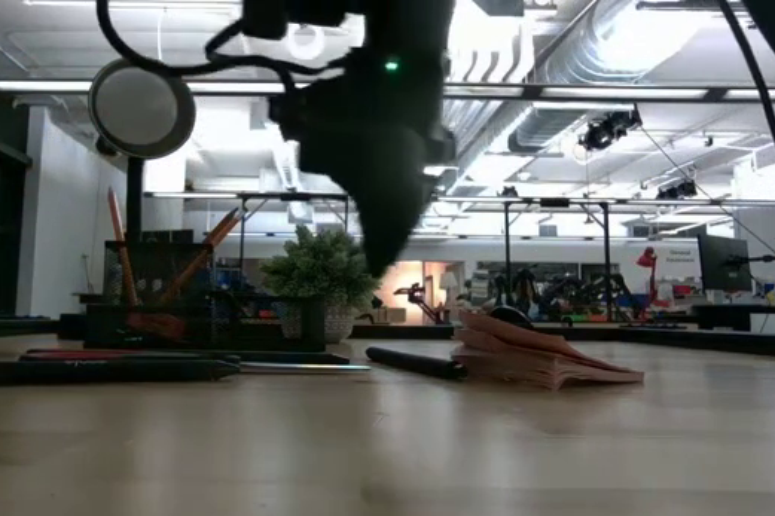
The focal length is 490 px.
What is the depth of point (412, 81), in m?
0.295
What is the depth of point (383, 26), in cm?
29.3
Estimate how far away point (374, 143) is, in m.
0.244
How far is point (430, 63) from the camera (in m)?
0.289
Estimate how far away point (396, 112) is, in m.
0.300
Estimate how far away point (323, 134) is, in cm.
25.3
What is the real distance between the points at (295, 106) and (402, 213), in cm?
9.7
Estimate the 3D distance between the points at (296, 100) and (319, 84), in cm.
1.9
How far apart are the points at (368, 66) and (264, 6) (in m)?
0.071
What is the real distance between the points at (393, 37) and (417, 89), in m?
0.033
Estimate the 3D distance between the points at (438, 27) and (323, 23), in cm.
6.9
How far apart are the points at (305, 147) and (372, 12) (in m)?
0.106
